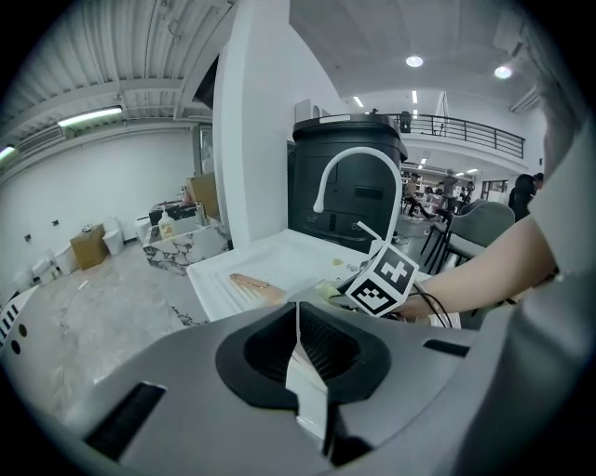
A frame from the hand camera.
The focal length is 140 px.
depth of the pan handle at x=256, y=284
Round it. 0.37 m from the camera.
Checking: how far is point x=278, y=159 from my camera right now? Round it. 0.59 m from the camera.
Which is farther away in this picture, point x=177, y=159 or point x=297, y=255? Point x=177, y=159 lies farther out.
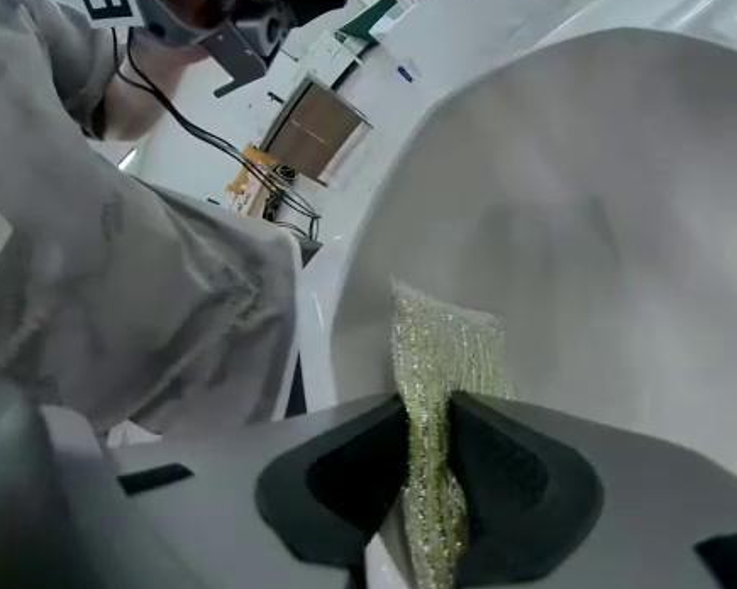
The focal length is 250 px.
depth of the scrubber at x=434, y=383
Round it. 0.10 m from the camera.
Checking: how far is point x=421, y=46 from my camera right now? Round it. 1.39 m from the camera.
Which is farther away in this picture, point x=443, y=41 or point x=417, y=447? Point x=443, y=41 lies farther out.
